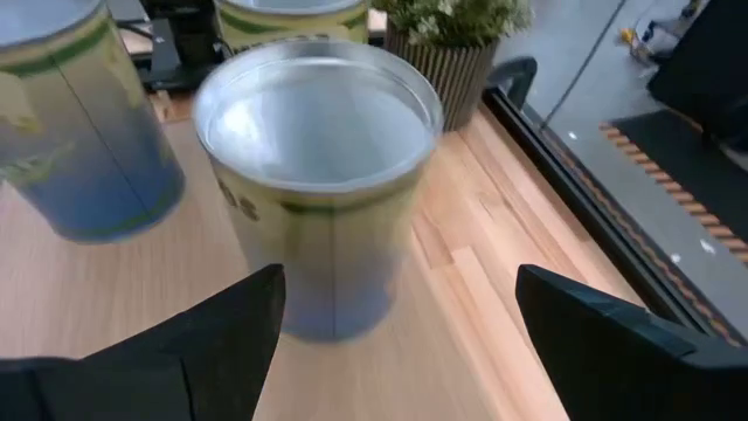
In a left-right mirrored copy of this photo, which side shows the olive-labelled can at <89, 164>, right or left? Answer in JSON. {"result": "right"}
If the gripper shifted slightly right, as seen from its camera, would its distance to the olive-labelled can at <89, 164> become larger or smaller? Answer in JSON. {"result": "larger"}
